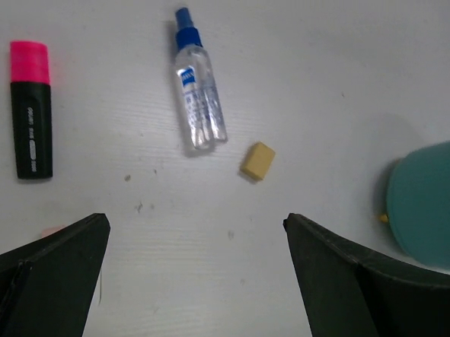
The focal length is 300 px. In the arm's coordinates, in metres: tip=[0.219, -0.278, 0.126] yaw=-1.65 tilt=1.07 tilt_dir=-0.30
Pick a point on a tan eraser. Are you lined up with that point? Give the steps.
Tan eraser: pixel (257, 160)
Going straight down, the gripper lands at: (152, 223)
Gap right in the image ≈ 0.099 m
Gap up in the image ≈ 0.060 m
Image right, in the arm's axes = (cos(yaw), sin(yaw)) = (cos(-1.65), sin(-1.65)) = (-0.079, -0.997)
Image up, in the arm's axes = (-sin(yaw), cos(yaw)) = (0.997, -0.079)
Move = gap right × image right + gap up × image up = 0.099 × (-0.079, -0.997) + 0.060 × (0.997, -0.079) = (0.052, -0.103) m
New position = tip + move = (0.219, -0.278) + (0.052, -0.103) = (0.271, -0.381) m
Length of the move = √(0.052² + (-0.103)²) = 0.115 m
Lined up (within 0.02 m)? 0.115 ≥ 0.02, so no
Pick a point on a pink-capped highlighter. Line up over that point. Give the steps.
Pink-capped highlighter: pixel (30, 122)
Going straight down, the gripper lands at: (152, 223)
Gap right in the image ≈ -0.095 m
Gap up in the image ≈ 0.075 m
Image right, in the arm's axes = (cos(yaw), sin(yaw)) = (cos(-1.65), sin(-1.65)) = (-0.079, -0.997)
Image up, in the arm's axes = (-sin(yaw), cos(yaw)) = (0.997, -0.079)
Move = gap right × image right + gap up × image up = -0.095 × (-0.079, -0.997) + 0.075 × (0.997, -0.079) = (0.082, 0.089) m
New position = tip + move = (0.219, -0.278) + (0.082, 0.089) = (0.301, -0.189) m
Length of the move = √(0.082² + 0.089²) = 0.121 m
Lined up to begin with (within 0.02 m)? 0.121 ≥ 0.02, so no
